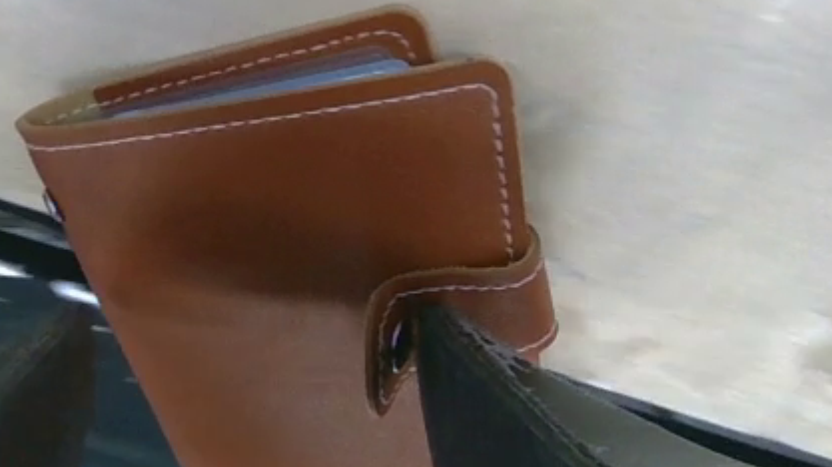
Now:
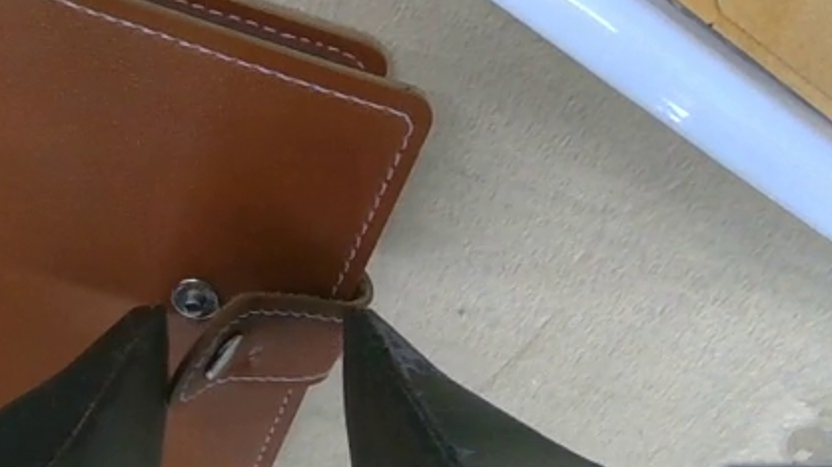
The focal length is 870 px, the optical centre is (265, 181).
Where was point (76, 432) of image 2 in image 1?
on the gripper
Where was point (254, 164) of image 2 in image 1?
moved
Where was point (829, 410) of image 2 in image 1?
out of view
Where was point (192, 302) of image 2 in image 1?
moved
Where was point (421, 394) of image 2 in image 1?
on the gripper
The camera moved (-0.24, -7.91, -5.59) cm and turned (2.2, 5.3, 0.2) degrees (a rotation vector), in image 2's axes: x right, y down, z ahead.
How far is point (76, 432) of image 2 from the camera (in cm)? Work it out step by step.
Same point in image 1: it moves with the camera, so can't triangulate
Estimated depth ≈ 8.7 cm
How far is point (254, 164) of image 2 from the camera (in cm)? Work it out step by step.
Same point in image 1: it moved, so can't triangulate
Estimated depth ≈ 13.9 cm
